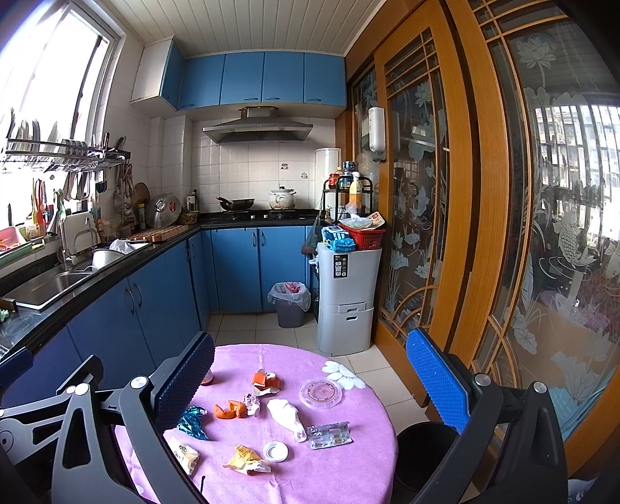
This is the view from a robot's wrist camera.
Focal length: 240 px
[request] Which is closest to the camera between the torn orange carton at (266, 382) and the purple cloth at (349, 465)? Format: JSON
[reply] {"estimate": "purple cloth"}
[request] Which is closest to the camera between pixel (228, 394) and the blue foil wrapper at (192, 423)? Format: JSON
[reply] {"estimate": "blue foil wrapper at (192, 423)"}
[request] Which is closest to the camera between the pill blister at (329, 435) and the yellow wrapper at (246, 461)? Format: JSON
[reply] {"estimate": "yellow wrapper"}
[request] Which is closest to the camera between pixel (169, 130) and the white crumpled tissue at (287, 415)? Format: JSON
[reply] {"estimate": "white crumpled tissue at (287, 415)"}
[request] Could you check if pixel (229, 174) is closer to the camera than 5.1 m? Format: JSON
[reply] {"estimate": true}
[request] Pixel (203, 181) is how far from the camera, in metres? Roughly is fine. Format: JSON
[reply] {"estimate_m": 2.06}
